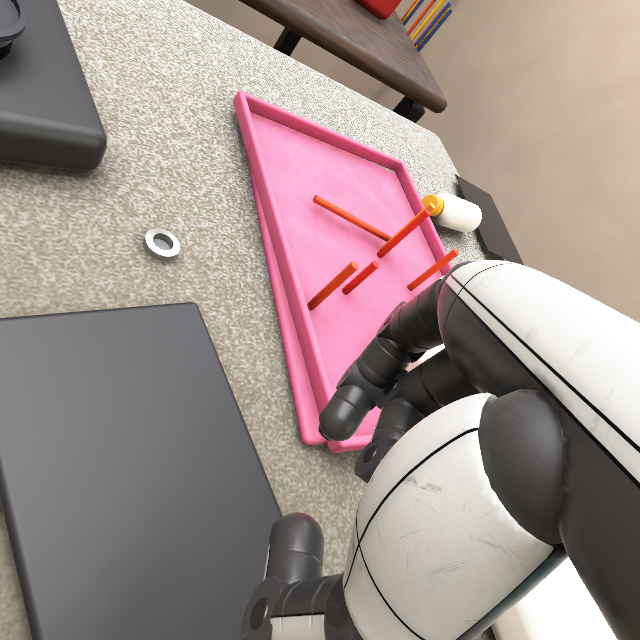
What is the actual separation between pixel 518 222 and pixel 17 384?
217.3cm

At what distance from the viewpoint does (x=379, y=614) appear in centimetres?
11.1

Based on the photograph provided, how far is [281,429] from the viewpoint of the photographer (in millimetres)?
439

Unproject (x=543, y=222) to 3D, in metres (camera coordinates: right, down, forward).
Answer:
(0.963, -0.420, 2.042)

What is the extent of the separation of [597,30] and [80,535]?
2.461 meters

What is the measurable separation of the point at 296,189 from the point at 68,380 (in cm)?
40.1

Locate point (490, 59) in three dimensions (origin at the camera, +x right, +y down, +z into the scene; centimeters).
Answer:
(83.3, -127.2, 231.3)

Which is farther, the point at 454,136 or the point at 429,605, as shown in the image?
the point at 454,136

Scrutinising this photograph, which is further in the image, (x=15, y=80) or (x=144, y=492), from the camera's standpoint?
(x=15, y=80)

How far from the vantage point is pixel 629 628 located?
72 mm

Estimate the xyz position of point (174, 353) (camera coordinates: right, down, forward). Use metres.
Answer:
(-0.123, 0.028, 0.399)

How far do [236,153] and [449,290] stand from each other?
0.532 metres

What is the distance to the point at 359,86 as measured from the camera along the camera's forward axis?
281.9 cm

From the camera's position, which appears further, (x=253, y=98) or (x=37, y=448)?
(x=253, y=98)

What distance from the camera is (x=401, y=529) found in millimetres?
104

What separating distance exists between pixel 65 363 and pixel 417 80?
49.71 inches

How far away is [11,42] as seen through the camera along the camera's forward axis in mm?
405

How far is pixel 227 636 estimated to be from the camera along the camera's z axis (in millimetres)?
313

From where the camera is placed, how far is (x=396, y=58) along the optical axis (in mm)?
1289

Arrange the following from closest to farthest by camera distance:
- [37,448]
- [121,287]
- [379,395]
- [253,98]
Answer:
[379,395], [37,448], [121,287], [253,98]

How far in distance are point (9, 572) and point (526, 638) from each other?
0.413 meters

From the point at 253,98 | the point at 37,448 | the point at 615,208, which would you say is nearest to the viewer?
the point at 37,448

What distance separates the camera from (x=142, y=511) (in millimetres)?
322
